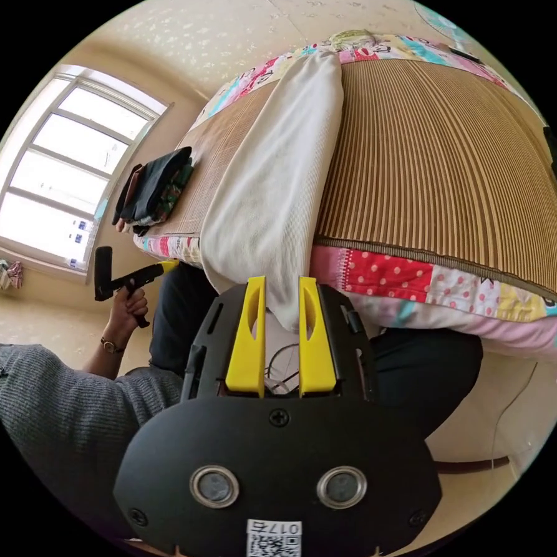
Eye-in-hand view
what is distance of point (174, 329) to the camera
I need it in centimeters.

39.6 centimeters

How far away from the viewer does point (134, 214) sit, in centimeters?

57.0 centimeters

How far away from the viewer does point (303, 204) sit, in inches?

8.9 inches

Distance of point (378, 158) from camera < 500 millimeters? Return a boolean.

True

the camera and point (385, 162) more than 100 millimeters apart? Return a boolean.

True

